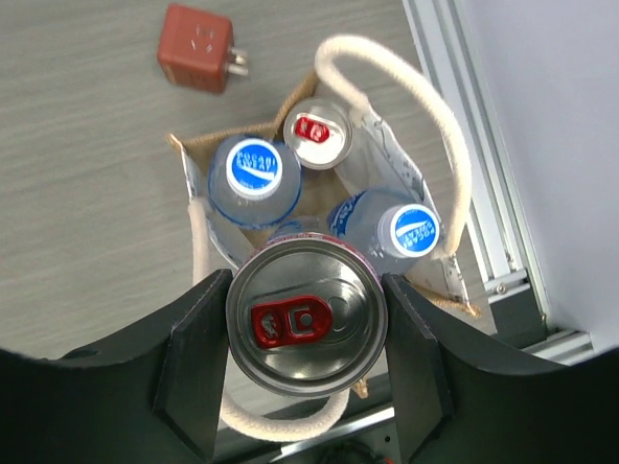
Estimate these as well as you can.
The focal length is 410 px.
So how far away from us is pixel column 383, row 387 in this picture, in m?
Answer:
0.433 m.
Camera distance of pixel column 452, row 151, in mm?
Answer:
220 mm.
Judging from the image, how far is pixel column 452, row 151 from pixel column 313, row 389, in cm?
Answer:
15.2 cm.
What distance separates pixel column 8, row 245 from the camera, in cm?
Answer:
38.9 cm.
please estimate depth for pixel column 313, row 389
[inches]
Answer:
5.0 in.
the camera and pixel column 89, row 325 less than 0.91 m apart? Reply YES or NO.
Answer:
YES.
